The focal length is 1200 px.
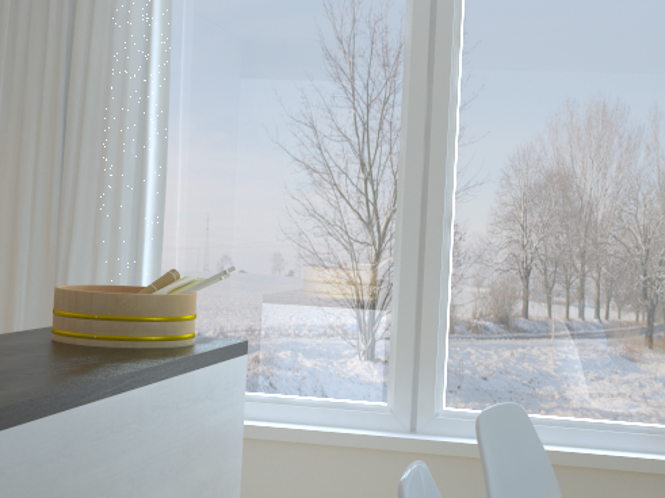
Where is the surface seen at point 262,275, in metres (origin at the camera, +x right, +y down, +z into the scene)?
(-0.27, 0.10, 4.57)

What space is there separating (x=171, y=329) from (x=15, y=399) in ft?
3.32

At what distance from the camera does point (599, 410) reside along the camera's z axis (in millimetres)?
4298

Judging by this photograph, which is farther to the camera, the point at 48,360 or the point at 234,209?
the point at 234,209

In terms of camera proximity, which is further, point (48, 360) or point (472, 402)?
point (472, 402)

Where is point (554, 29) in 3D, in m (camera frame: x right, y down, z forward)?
(0.81, -0.80, 4.33)

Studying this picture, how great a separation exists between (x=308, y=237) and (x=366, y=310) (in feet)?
1.16

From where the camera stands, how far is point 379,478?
438 cm

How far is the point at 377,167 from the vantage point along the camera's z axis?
14.7 feet

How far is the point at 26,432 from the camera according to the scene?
2.12m

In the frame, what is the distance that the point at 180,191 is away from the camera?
4.64 meters

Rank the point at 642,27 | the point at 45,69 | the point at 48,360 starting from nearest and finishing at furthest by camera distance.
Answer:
the point at 48,360, the point at 642,27, the point at 45,69

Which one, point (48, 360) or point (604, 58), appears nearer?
point (48, 360)

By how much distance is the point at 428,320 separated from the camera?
173 inches

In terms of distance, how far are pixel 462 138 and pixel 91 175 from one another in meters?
1.40

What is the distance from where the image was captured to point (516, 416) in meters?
2.77

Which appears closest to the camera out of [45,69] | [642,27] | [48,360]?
[48,360]

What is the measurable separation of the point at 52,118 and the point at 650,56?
2.24m

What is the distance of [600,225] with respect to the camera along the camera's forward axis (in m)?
4.29

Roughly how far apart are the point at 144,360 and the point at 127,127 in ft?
6.14

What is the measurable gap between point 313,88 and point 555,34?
93 cm

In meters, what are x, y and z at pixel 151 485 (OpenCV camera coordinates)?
(-0.41, 0.53, 2.73)

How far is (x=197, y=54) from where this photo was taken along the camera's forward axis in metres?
4.62
